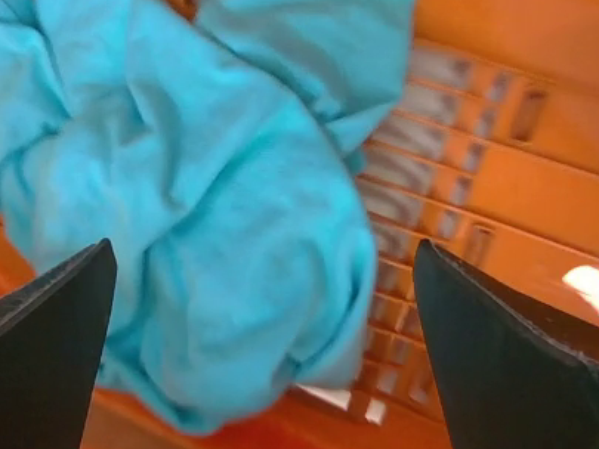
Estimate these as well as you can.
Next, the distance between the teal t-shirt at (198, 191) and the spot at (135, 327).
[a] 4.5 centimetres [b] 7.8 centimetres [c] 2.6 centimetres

b

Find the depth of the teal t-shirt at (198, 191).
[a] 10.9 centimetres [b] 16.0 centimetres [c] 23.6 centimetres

c

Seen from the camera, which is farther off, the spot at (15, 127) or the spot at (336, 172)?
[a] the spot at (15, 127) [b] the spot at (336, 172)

a

